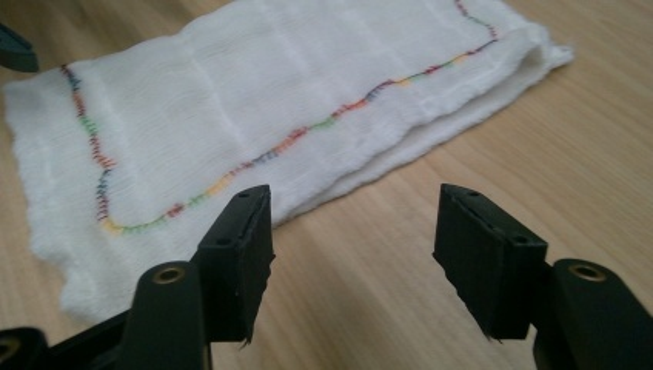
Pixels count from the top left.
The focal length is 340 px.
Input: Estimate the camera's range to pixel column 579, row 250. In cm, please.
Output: 14.8 cm
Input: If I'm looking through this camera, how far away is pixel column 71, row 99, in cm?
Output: 17.5 cm
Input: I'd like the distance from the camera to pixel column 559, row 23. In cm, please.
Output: 23.0 cm
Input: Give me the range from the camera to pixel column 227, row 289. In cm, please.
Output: 6.8 cm
